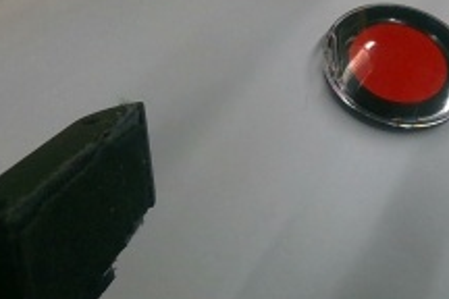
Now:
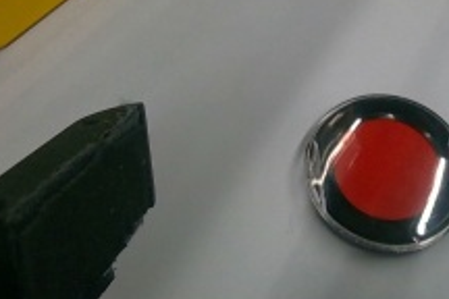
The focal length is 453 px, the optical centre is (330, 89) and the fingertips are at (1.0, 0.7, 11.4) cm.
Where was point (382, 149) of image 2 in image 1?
[394, 47]
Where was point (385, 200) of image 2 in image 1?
[395, 86]
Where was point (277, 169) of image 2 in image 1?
[296, 59]
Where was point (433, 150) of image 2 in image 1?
[439, 50]
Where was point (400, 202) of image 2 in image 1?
[408, 89]
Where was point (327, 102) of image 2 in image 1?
[345, 8]
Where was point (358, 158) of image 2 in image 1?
[371, 53]
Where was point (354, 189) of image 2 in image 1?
[367, 76]
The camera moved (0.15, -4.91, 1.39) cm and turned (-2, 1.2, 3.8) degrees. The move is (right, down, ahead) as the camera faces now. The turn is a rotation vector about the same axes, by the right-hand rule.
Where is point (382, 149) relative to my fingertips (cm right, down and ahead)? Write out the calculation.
Same point in image 1: (394, 47)
Lens distortion: small
With the camera's turn undone = (394, 47) rotated by (2, -1.2, -3.8) degrees = (381, 27)
Disparity in y = 27 − 149 = -122 px
Pixels from centre = 27 − 89 = -62 px
Depth = (focal length × move down − pixels from centre × move ahead) ÷ disparity = (453 × (-4.91) − (-62) × 1.39) ÷ (-122) = (-2224.23 − (-86.18)) ÷ (-122) = -2138.05 ÷ (-122) = 17.5 cm
Right of the camera = (x − centre x) × depth ÷ focal length = (382 − 330) × 17.5 ÷ 453 = 2.0 cm
Down from the camera = (y − centre y) × depth ÷ focal length = (149 − 89) × 17.5 ÷ 453 = 2.3 cm
From the fingertips = (right, down, depth) − fingertips = (2.0, 2.3, 17.5) − (1.0, 0.7, 11.4) = (1.0, 1.6, 6.1) cm
Would the fingertips close on that exact spot? no
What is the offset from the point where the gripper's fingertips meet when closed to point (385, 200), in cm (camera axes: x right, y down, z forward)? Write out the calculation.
Same point in image 1: (395, 86)
Lens distortion: small
With the camera's turn undone = (395, 86) rotated by (2, -1.2, -3.8) degrees = (385, 66)
Disparity in y = 66 − 200 = -134 px
Pixels from centre = 66 − 89 = -23 px
Depth = (focal length × move down − pixels from centre × move ahead) ÷ disparity = (453 × (-4.91) − (-23) × 1.39) ÷ (-134) = (-2224.23 − (-31.97)) ÷ (-134) = -2192.26 ÷ (-134) = 16.4 cm
Right of the camera = (x − centre x) × depth ÷ focal length = (385 − 330) × 16.4 ÷ 453 = 2.0 cm
Down from the camera = (y − centre y) × depth ÷ focal length = (200 − 89) × 16.4 ÷ 453 = 4.0 cm
From the fingertips = (right, down, depth) − fingertips = (2.0, 4.0, 16.4) − (1.0, 0.7, 11.4) = (1.0, 3.3, 5.0) cm
Would the fingertips close on that exact spot? no
